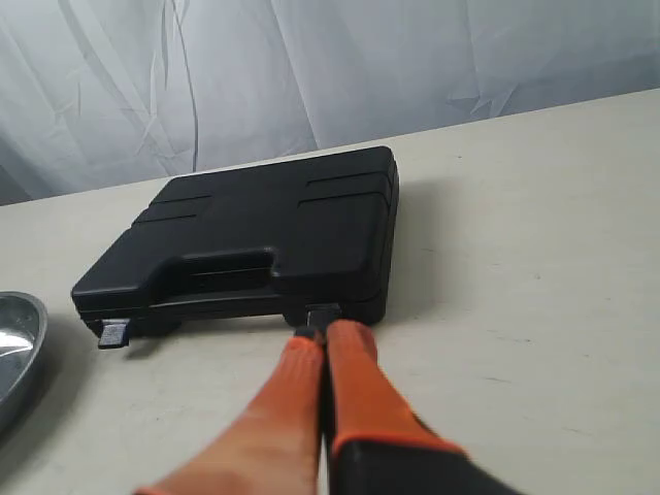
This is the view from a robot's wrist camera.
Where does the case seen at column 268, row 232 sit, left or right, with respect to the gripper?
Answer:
Left.
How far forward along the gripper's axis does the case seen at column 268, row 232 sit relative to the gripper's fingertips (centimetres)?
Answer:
31.1 centimetres.
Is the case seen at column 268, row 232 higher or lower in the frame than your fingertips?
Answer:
Higher.
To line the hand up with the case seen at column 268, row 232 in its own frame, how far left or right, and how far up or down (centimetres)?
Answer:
4.8 centimetres left, 8.7 centimetres down.
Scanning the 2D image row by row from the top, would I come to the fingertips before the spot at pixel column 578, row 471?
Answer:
Yes.
